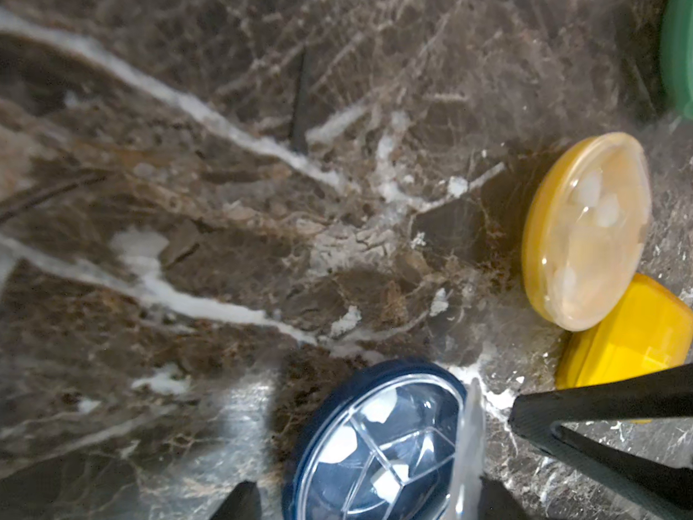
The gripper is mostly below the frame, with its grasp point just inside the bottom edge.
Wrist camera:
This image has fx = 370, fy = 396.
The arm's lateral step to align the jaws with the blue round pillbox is 0.3 cm right.
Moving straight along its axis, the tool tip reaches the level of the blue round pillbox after 3.0 cm.
